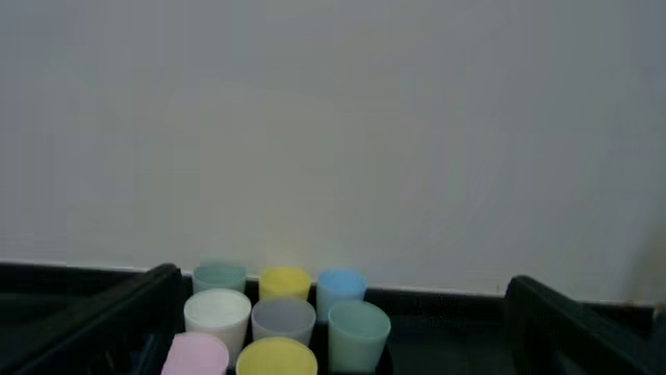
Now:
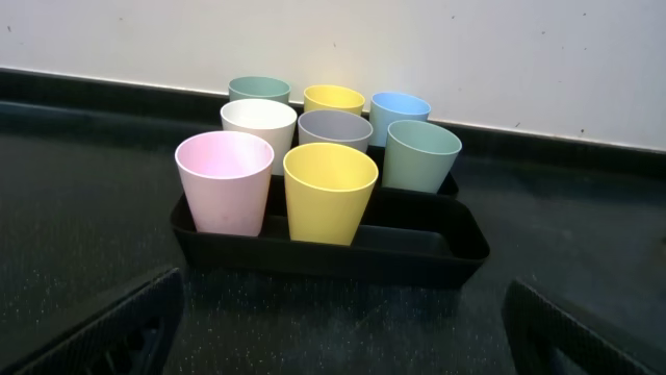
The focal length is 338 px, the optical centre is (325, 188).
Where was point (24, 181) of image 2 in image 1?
out of view
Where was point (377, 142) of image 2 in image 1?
[323, 319]
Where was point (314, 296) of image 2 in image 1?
out of view
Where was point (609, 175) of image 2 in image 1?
hidden
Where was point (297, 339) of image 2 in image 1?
out of view
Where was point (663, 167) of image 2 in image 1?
hidden
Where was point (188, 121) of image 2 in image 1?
hidden
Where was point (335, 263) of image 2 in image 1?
out of view
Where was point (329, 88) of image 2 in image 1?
[280, 270]
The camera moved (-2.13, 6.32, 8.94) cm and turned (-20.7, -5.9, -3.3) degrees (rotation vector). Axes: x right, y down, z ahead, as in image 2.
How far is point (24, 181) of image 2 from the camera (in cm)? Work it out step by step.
Same point in image 1: out of view, so can't triangulate
Estimated depth ≈ 35.0 cm
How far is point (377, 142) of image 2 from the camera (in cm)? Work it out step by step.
Same point in image 1: (323, 319)
Lens distortion: small
Without the rotation = (323, 319) rotated by (20.7, 5.9, 3.3) degrees = (354, 192)
Shift in y = 192 − 142 = 50 px
Pixels from centre = 192 − 188 = 4 px
Depth = (focal length × move down − pixels from centre × move ahead) ÷ shift = (338 × 6.32 − 4 × 8.94) ÷ 50 = (2136.16 − 35.76) ÷ 50 = 2100.4 ÷ 50 = 42.0 cm
